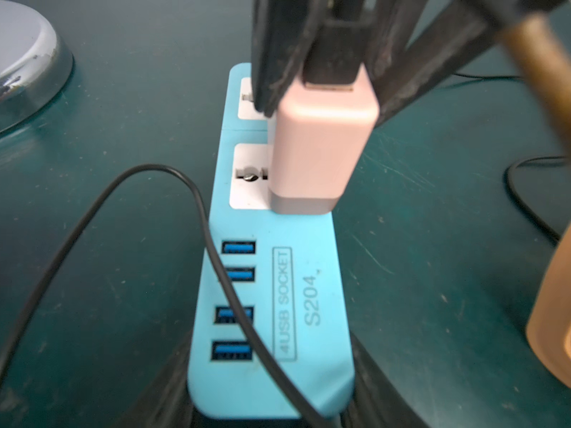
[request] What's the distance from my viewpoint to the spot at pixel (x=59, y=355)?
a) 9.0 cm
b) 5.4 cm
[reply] a) 9.0 cm
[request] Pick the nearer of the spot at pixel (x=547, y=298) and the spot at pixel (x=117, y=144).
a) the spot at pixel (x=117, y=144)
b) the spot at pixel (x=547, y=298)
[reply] b) the spot at pixel (x=547, y=298)
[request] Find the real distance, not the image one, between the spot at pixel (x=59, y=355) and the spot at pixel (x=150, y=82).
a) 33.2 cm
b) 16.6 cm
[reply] b) 16.6 cm
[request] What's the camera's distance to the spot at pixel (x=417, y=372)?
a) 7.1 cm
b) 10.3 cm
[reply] b) 10.3 cm
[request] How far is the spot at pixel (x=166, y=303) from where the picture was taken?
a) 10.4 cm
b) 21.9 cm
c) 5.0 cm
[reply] a) 10.4 cm
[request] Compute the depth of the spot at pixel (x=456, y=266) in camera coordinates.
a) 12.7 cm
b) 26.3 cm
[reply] a) 12.7 cm
